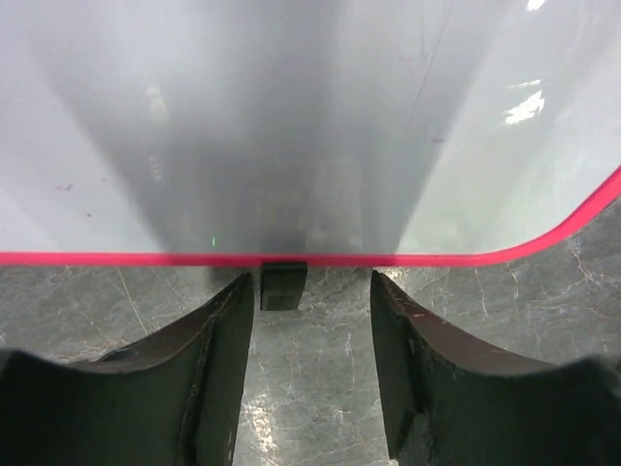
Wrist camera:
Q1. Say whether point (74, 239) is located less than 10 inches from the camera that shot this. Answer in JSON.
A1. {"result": true}

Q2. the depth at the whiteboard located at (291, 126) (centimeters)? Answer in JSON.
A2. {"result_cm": 7.9}

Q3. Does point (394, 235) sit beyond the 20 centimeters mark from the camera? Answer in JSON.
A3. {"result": false}

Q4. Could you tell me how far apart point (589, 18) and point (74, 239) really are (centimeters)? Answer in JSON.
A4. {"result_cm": 12.5}

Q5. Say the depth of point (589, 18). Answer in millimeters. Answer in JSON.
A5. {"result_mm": 64}

